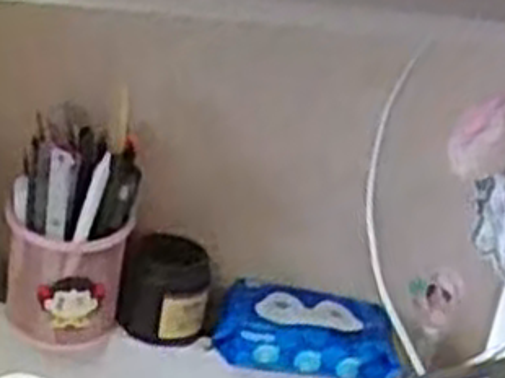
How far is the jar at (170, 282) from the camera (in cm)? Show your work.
Edge pixels: (165, 232), (165, 345)
Real size ~ 8.1 cm
Size in pixels = 345 - 232 = 113 px
Focal length ~ 1200 px
Depth = focal length * real size / size in pixels = 1200 * 8.1 / 113 = 86.0 cm
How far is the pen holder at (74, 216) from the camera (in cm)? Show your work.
Edge pixels: (124, 86), (74, 348)
Real size ~ 18.5 cm
Size in pixels = sqrt((124 - 74)**2 + (348 - 86)**2) = 267 px
Depth = focal length * real size / size in pixels = 1200 * 18.5 / 267 = 83.1 cm
